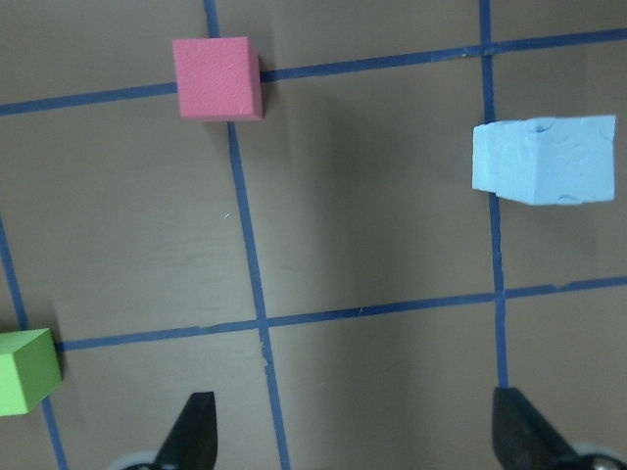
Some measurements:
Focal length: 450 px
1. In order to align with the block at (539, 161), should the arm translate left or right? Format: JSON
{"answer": "right"}
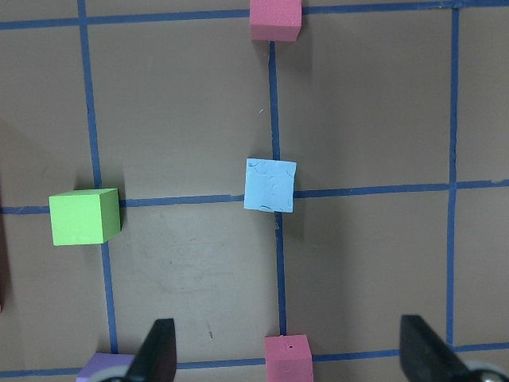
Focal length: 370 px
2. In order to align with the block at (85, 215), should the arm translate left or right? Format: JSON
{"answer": "left"}
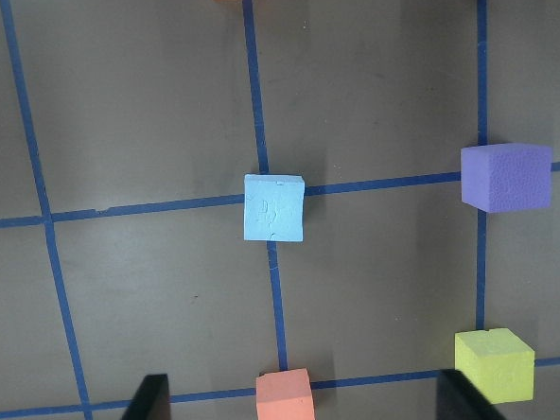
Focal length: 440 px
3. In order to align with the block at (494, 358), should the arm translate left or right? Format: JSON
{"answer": "right"}
